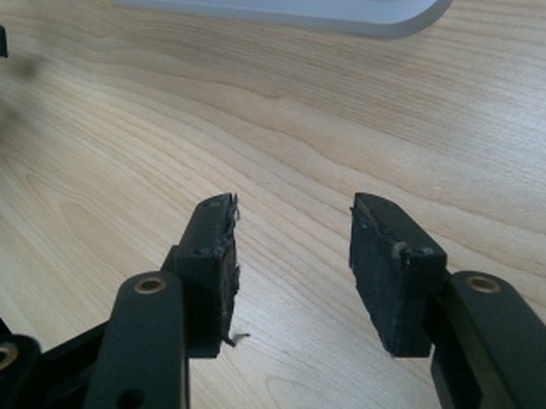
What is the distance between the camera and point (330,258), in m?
Depth: 0.168 meters.
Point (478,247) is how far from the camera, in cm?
It's about 14.0 centimeters away.
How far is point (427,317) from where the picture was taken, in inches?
Around 3.0 inches.
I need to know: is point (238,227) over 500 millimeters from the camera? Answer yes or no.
No
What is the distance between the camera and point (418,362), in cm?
Estimated at 14.8 centimeters.
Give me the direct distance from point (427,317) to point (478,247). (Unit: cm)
Just about 7.9 centimeters.
